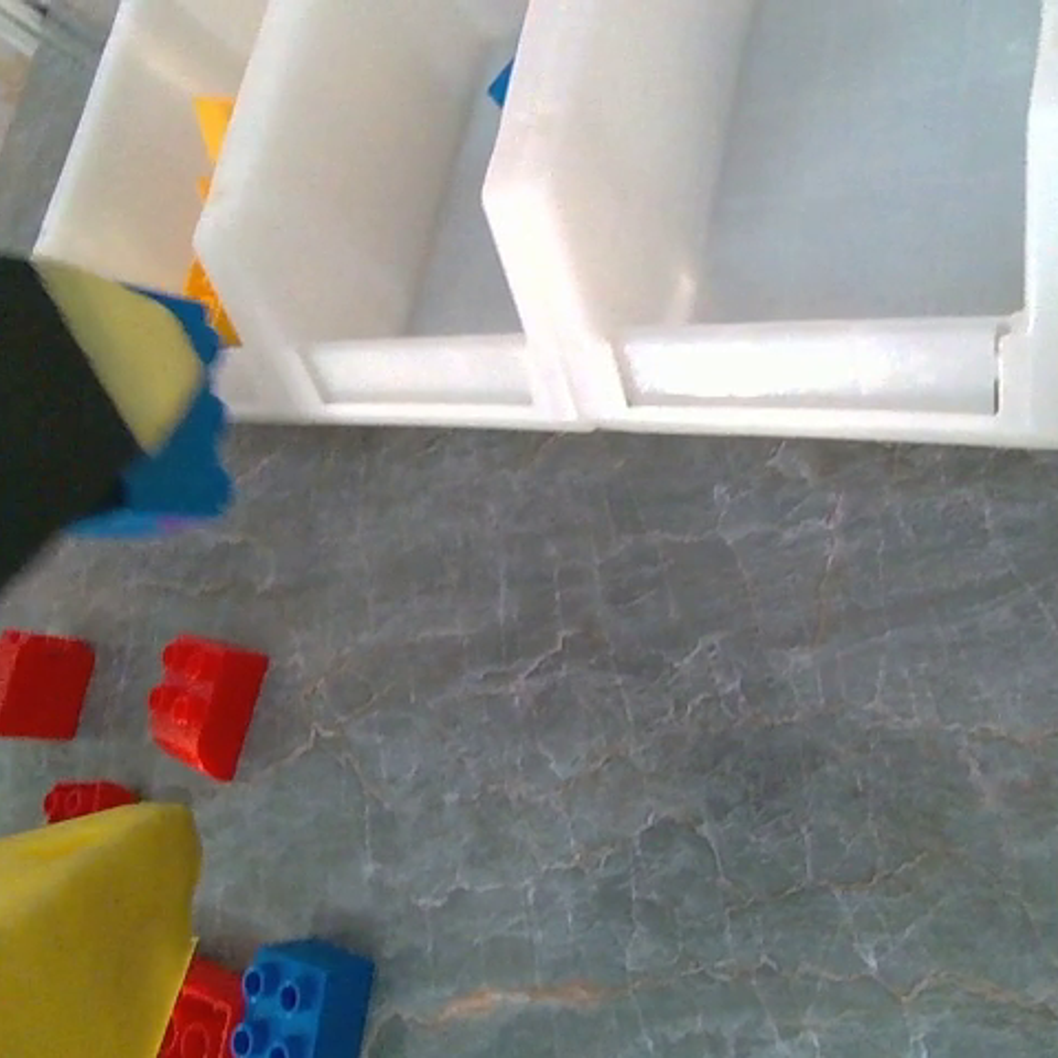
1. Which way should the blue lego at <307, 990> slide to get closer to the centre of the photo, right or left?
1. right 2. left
1. right
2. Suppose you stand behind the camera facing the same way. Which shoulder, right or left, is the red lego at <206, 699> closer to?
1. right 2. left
2. left
